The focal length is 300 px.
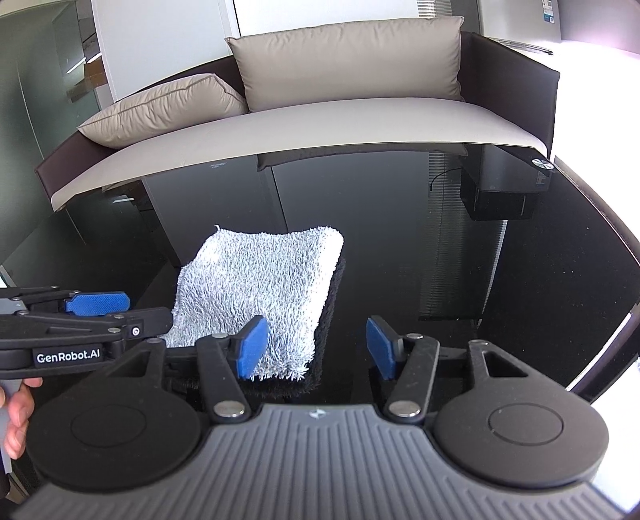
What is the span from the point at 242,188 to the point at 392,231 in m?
0.25

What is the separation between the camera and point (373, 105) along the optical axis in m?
0.92

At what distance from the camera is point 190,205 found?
422mm

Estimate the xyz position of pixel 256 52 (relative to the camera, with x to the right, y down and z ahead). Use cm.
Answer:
(-25.3, -83.7, 101.5)

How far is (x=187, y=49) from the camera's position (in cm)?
125.6

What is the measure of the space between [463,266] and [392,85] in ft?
3.31

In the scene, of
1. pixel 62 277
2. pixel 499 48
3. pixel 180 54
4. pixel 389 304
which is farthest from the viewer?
pixel 180 54

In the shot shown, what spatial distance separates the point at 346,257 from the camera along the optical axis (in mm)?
267

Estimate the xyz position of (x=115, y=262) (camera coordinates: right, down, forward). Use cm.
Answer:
(-27.7, 1.2, 34.3)

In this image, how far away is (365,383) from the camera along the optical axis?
6.77 inches

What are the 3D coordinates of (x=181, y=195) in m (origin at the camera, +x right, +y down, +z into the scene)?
(-0.233, -0.101, 0.467)

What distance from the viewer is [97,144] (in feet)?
4.26

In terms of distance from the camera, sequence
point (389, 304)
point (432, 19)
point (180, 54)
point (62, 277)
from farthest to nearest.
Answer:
1. point (180, 54)
2. point (432, 19)
3. point (62, 277)
4. point (389, 304)

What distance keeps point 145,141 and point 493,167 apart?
1.45m

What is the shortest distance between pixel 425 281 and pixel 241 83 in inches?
52.71

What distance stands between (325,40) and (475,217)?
3.395 feet

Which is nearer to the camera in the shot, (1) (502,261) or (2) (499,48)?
(1) (502,261)

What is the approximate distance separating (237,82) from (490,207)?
130.4 centimetres

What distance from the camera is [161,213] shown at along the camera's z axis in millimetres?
429

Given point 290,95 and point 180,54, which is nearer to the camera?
point 290,95

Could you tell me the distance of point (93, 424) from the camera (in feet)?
0.14

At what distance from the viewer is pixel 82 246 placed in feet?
1.36

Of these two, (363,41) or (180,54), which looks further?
(180,54)
